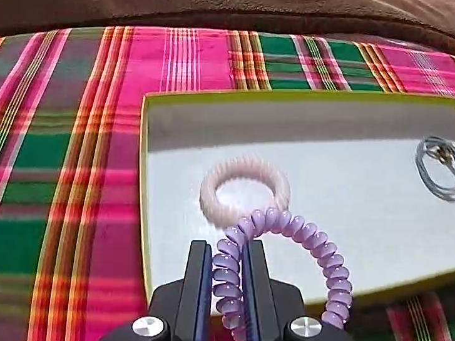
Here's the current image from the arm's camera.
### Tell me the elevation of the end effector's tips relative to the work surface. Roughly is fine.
74mm

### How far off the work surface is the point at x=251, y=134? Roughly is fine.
0mm

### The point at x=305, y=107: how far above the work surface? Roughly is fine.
20mm

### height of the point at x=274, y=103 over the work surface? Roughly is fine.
23mm

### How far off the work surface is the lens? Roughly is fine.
192mm

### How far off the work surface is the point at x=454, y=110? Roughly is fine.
21mm

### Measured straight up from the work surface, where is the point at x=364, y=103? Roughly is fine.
24mm

